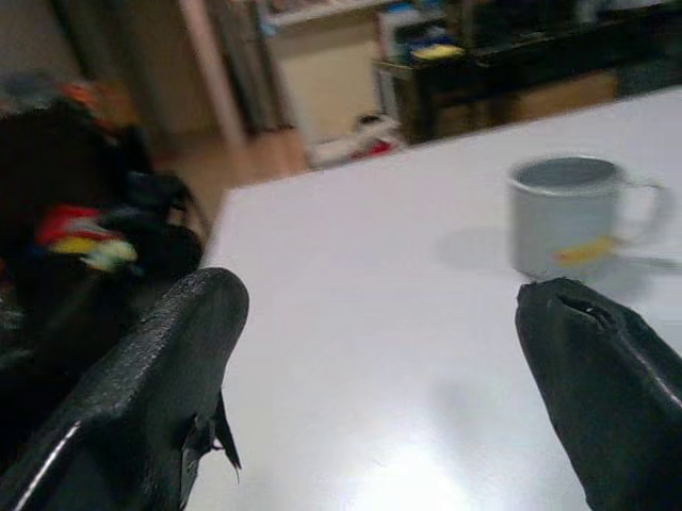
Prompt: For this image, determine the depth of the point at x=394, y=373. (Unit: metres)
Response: About 0.281 m.

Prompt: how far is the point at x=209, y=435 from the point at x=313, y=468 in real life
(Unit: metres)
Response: They're about 0.171 m apart.

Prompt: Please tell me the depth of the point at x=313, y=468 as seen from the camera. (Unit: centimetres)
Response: Its depth is about 23.1 cm.

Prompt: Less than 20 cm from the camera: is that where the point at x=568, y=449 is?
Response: Yes

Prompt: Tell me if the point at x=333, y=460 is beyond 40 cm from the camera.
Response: No

